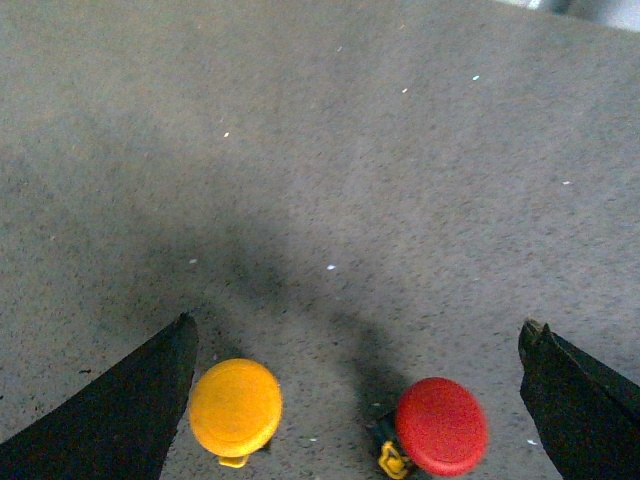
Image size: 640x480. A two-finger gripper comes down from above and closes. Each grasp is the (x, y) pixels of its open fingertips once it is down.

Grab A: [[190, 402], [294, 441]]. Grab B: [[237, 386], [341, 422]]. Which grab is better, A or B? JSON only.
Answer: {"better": "A", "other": "finger_hits_object"}

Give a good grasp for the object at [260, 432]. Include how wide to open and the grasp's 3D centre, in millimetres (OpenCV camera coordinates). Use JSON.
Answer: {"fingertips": [[185, 460], [296, 375]], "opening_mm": 60, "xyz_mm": [-35, 78, 183]}

